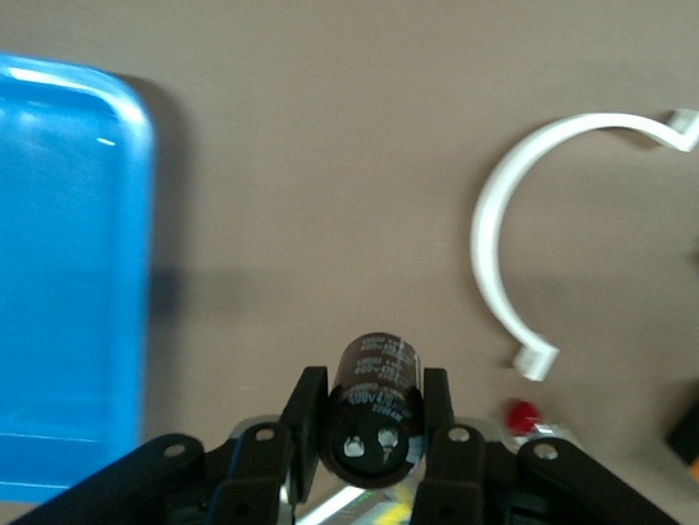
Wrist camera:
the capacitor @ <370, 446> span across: 2.7 cm
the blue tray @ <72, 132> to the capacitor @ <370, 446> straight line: 26.9 cm
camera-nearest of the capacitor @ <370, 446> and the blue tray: the capacitor
